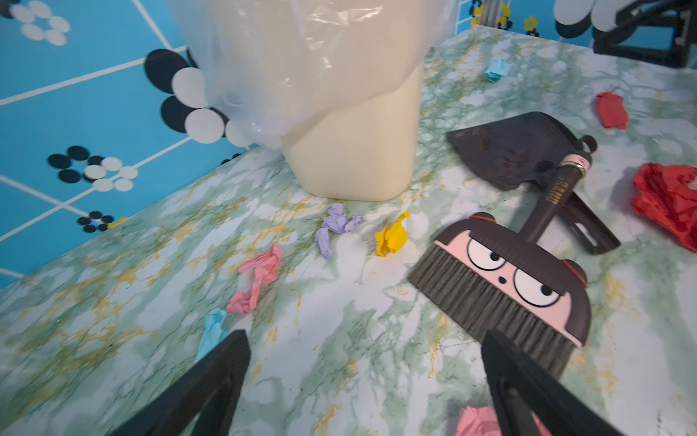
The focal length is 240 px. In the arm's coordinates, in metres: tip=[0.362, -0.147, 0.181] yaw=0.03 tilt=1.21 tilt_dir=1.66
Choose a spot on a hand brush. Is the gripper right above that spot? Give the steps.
Hand brush: pixel (492, 279)
Spot straight below the gripper: (389, 396)
Error right in the image: about 0.117 m
Error up in the image: about 0.090 m
Image right, in the arm's axes = (cos(yaw), sin(yaw)) = (cos(0.03), sin(0.03)) = (1.000, 0.030)
Image up, in the arm's axes = (-sin(yaw), cos(yaw)) = (-0.030, 1.000)
Move = error right * image right + error up * image up = 0.117 * (1.000, 0.030) + 0.090 * (-0.030, 1.000) = (0.114, 0.094) m
Target = tip + move = (0.362, -0.147) + (0.114, 0.094) = (0.476, -0.053) m
Distance to move = sqrt(0.114^2 + 0.094^2) = 0.148 m
Lined up (within 0.02 m)? 0.148 >= 0.02, so no
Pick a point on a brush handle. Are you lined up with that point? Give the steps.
Brush handle: pixel (574, 164)
Spot straight below the gripper: (389, 396)
Error right in the image: about 0.244 m
Error up in the image: about 0.201 m
Image right, in the arm's axes = (cos(yaw), sin(yaw)) = (cos(0.03), sin(0.03)) = (1.000, 0.030)
Image up, in the arm's axes = (-sin(yaw), cos(yaw)) = (-0.030, 1.000)
Move = error right * image right + error up * image up = 0.244 * (1.000, 0.030) + 0.201 * (-0.030, 1.000) = (0.238, 0.208) m
Target = tip + move = (0.362, -0.147) + (0.238, 0.208) = (0.600, 0.061) m
Distance to move = sqrt(0.238^2 + 0.208^2) = 0.316 m
Lined up (within 0.02 m)? 0.316 >= 0.02, so no
